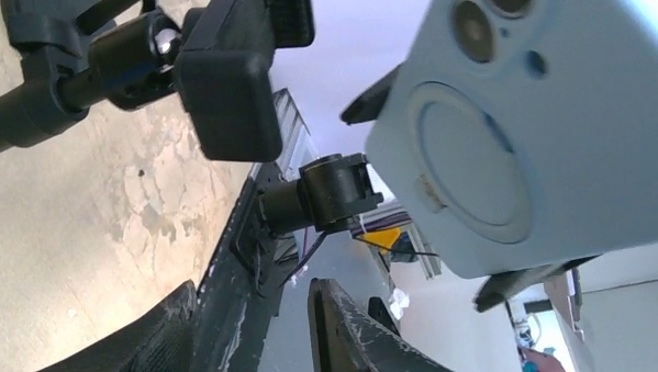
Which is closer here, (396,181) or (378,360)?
(378,360)

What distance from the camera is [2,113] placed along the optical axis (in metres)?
0.166

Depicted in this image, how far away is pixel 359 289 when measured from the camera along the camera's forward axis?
2.842ft

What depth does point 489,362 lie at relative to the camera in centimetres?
270.7

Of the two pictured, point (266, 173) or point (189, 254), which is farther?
point (266, 173)

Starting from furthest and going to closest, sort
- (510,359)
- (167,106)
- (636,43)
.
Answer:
(510,359) > (167,106) > (636,43)

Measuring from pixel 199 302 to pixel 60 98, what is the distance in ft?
1.024

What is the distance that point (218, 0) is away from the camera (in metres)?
0.140

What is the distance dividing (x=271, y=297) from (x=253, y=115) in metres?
0.463

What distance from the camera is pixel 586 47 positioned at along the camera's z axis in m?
0.088

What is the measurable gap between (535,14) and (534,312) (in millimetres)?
3526

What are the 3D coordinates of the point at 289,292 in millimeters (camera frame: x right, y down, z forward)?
(-53, 141, 615)

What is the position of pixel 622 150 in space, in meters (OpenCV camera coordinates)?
(0.054, -0.006, 0.093)

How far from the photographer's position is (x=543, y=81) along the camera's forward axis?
100 mm

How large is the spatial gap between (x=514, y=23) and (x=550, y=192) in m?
0.042

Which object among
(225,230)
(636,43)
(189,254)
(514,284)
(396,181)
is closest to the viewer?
(636,43)

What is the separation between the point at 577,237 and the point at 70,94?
16.5cm

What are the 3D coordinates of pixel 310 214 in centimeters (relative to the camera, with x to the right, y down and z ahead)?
(-2.4, 3.5, 57.1)

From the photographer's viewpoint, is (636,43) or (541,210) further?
(541,210)

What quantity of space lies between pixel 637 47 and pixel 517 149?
41 mm

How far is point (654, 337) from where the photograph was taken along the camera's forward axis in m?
2.926

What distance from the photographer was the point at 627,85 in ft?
0.276

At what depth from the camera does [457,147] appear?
144 millimetres
